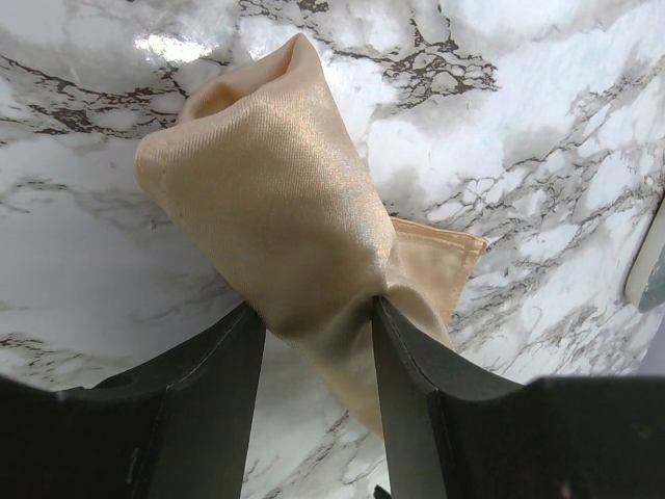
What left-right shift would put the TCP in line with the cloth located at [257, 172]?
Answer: 1.4 centimeters to the left
